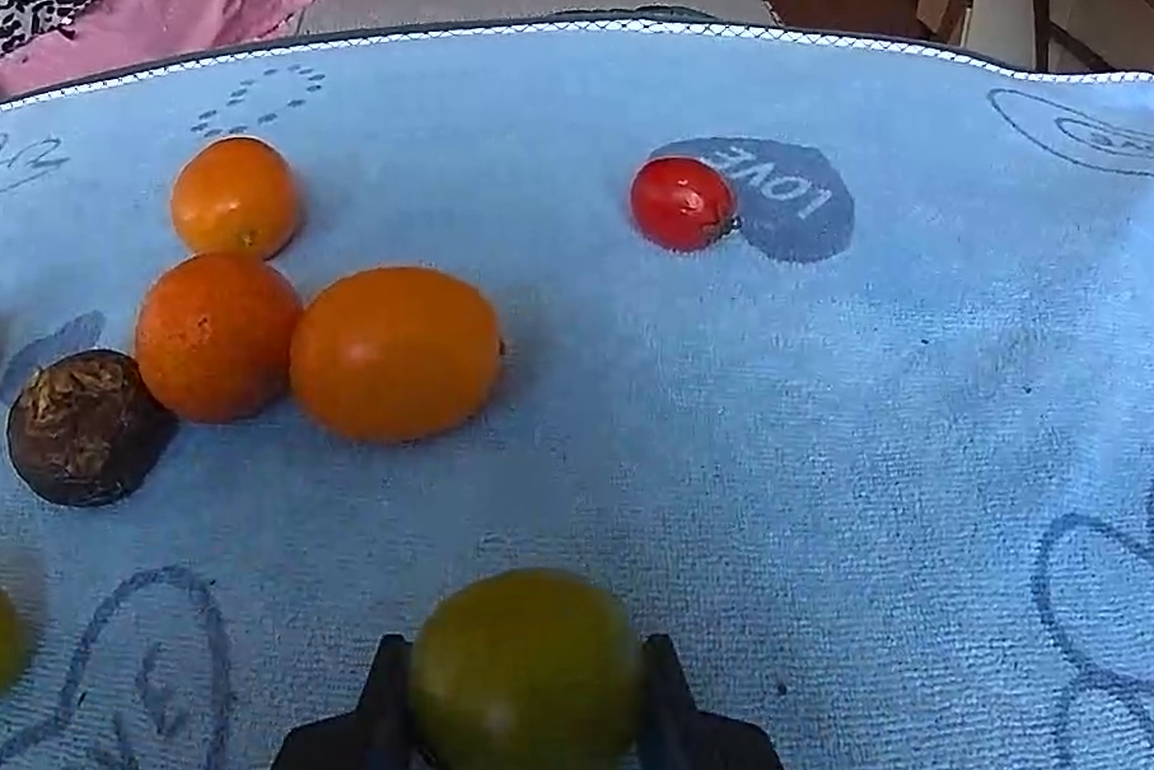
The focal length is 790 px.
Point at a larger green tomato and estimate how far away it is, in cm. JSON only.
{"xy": [526, 684], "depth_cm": 9.7}
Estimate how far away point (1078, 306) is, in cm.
17.4
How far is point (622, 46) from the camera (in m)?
0.31
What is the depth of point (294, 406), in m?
0.17
